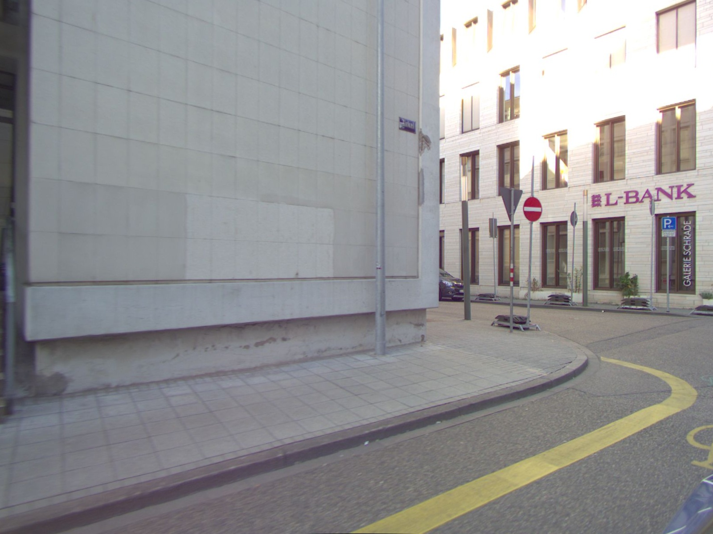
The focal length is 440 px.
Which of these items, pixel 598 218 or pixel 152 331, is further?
pixel 598 218

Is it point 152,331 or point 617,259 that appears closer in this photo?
point 152,331

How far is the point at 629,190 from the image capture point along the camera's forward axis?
17888 millimetres

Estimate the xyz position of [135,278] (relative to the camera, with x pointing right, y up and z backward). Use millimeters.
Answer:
(-2403, -121, -4842)

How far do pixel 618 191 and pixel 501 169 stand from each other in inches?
236

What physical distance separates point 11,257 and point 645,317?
14.3 m

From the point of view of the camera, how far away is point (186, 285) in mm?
5167

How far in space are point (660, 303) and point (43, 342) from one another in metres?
19.6

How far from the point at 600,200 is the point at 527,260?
4232 millimetres

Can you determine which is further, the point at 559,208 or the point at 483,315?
the point at 559,208

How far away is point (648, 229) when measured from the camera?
17.4 meters

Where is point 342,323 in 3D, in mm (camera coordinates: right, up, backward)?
(-223, -836, -6782)

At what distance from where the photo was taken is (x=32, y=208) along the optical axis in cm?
430

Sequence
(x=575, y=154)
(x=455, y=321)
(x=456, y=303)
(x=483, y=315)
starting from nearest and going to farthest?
(x=455, y=321)
(x=483, y=315)
(x=456, y=303)
(x=575, y=154)

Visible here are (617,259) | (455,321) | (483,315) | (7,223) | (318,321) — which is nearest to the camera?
(7,223)

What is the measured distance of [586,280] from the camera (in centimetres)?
1743

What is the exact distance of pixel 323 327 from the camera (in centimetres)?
658

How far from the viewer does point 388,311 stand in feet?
24.2

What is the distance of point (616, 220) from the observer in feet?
71.5

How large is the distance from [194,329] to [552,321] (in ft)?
32.8

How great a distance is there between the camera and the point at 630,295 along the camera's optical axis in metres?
17.6

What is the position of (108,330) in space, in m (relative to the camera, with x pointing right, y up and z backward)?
(-2.59, -0.64, -4.65)

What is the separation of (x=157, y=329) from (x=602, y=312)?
13.9 metres
